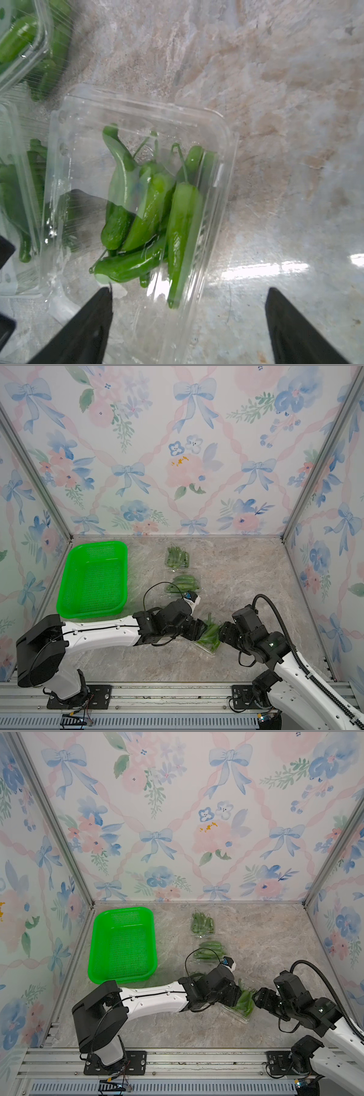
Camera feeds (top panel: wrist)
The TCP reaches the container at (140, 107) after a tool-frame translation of 5.1 cm to the left, 6.0 cm up and 14.4 cm forward.
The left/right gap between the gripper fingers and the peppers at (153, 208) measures 3.3 cm to the left.
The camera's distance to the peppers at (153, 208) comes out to 16.4 cm.
